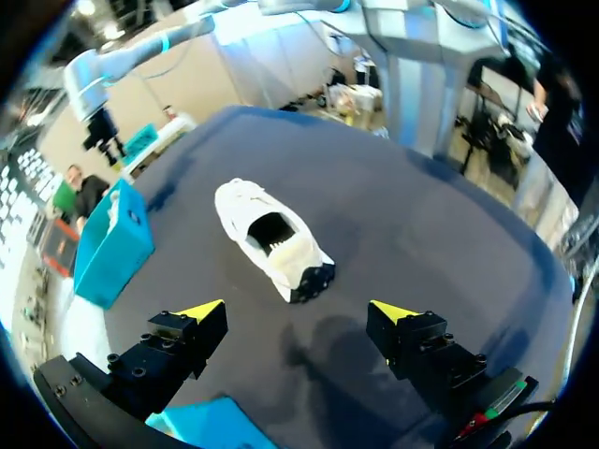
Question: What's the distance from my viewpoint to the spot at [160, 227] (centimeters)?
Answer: The camera is 47.2cm from the spot at [160, 227].

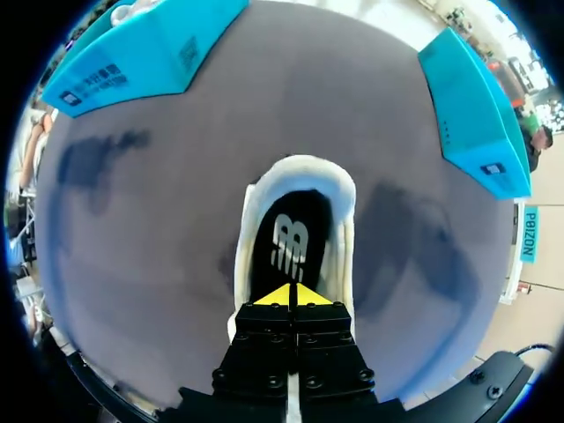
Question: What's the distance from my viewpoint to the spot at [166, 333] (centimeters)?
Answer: The camera is 16.9cm from the spot at [166, 333].

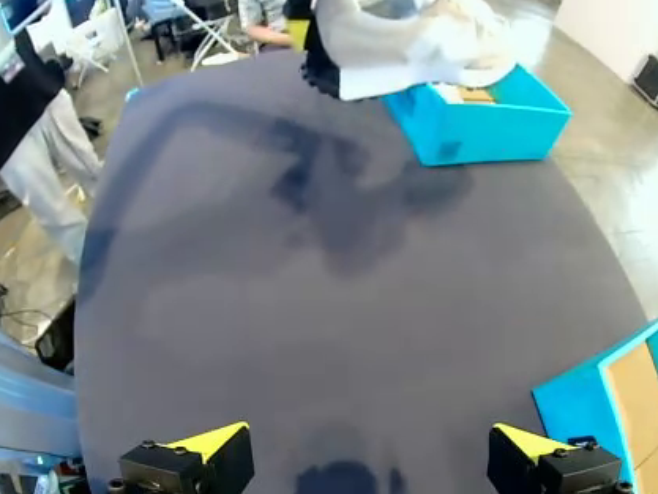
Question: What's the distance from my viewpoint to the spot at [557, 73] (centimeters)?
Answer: The camera is 271.4cm from the spot at [557, 73].

